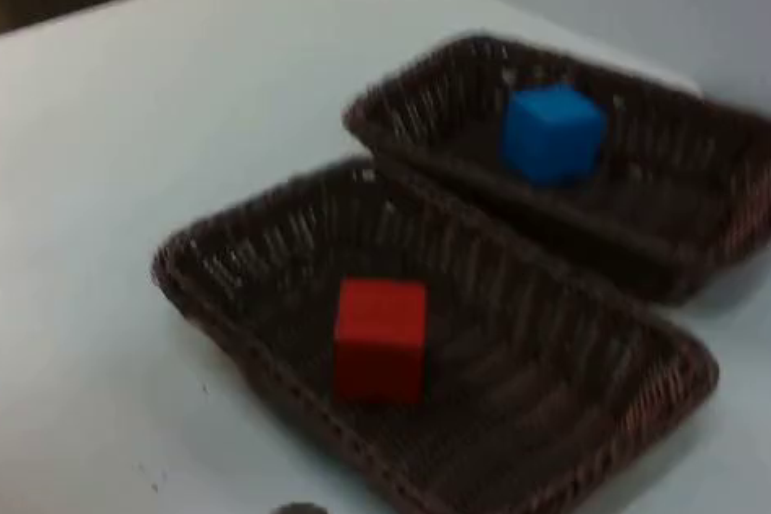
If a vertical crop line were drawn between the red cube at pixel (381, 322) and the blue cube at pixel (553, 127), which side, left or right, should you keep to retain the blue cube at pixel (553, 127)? Right
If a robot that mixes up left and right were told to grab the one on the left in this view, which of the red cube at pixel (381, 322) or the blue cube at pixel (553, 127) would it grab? The blue cube
